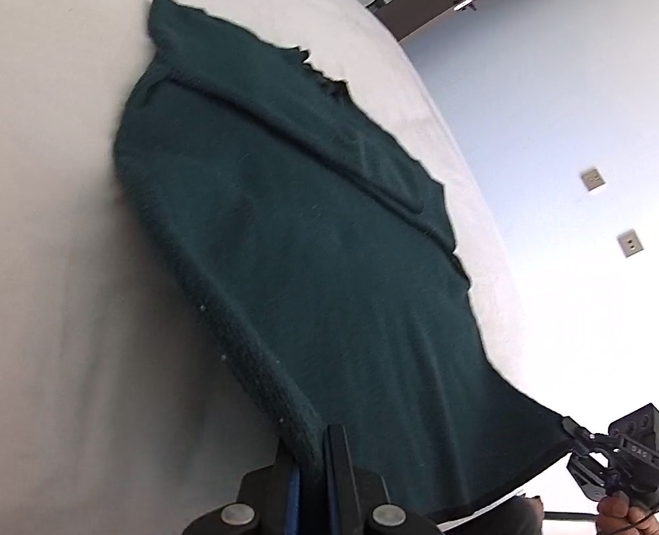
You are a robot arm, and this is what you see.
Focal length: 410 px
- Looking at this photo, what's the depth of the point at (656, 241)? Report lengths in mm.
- Around 1173 mm.
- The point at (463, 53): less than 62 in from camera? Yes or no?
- No.
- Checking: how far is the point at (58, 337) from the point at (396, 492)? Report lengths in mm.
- Around 218 mm.
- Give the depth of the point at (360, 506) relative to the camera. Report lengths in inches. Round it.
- Around 3 in.
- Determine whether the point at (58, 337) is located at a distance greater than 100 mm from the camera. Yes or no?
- Yes.
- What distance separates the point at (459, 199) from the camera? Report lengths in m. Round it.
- Around 0.76 m.
